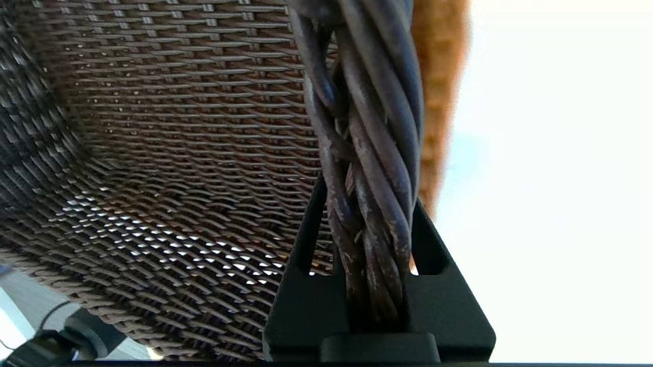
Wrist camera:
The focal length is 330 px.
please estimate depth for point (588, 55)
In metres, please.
0.255
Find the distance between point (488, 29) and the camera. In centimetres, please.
26.9
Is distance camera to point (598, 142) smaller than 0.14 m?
No.
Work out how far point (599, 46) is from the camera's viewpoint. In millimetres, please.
251
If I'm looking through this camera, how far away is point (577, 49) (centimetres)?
25.6
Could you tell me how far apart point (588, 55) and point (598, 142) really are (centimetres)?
7.2
